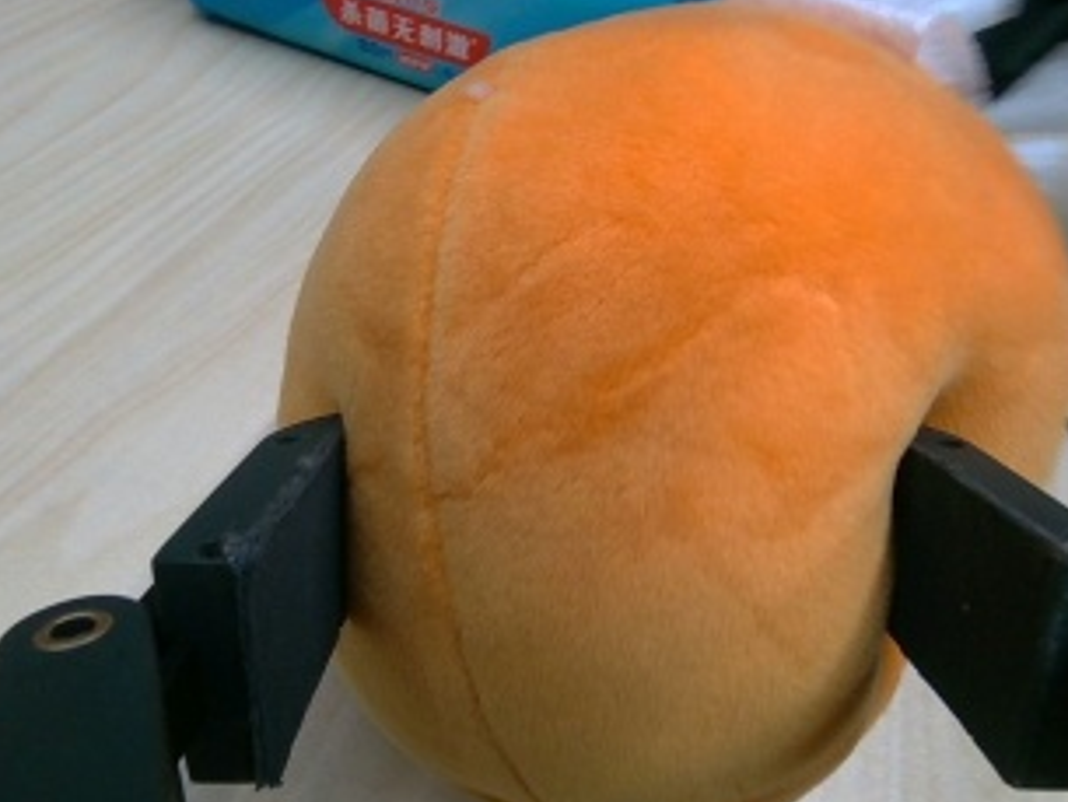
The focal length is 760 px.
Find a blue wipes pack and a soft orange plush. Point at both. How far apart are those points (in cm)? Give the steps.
Blue wipes pack: at (418, 36), depth ≈ 25.4 cm
Soft orange plush: at (691, 264), depth ≈ 7.1 cm
Difference in the image plane ≈ 12.5 cm
Depth difference = 25.4 - 7.1 = 18.3 cm
Total distance = sqrt(difference in the image plane^2 + depth difference^2) = sqrt(12.5^2 + 18.3^2) = 22.2 cm
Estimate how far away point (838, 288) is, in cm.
7.2
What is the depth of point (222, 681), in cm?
6.4
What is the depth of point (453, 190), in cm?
7.6
